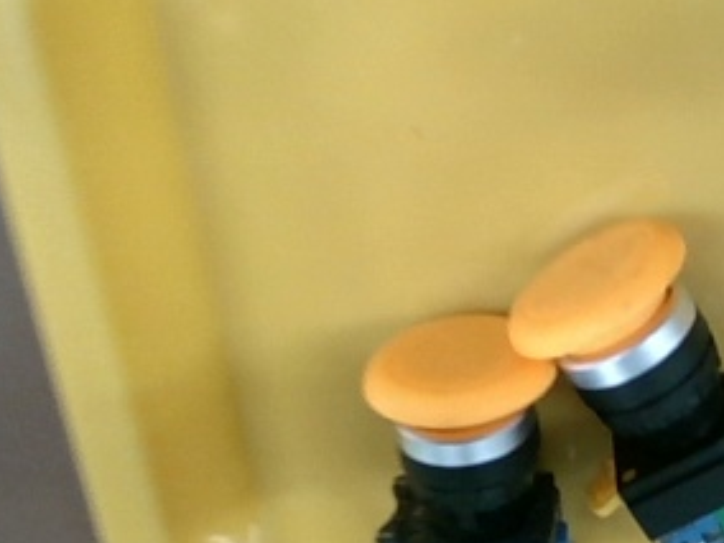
The distance from the camera to pixel (658, 72) comes out to 19.1 cm.
The distance separating pixel (442, 215) and pixel (516, 240) is roughly 1.7 cm.
The estimated depth of pixel (19, 493) from the camera is 26.4 cm.
The estimated depth of pixel (29, 220) from the camera is 20.0 cm.
As the crow flies, pixel (658, 72) to pixel (19, 493) is 18.6 cm.
In camera coordinates, pixel (717, 77) has a depth of 18.8 cm.
The range from the camera to pixel (595, 424) is 22.1 cm.
